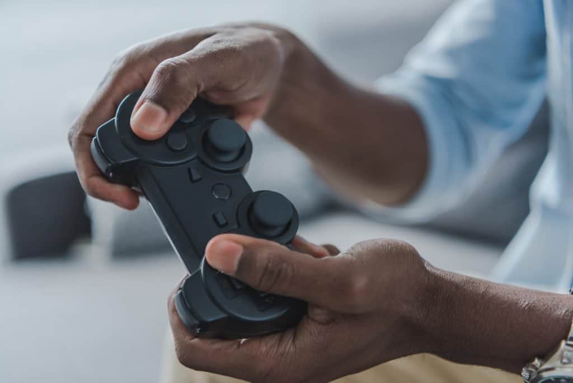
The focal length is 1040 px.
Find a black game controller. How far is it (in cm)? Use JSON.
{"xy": [205, 211], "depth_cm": 58.0}
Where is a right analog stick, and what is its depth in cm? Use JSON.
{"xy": [270, 214], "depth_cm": 56.2}
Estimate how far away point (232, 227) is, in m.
0.574
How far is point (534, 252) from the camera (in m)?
0.789
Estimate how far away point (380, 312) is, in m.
0.564
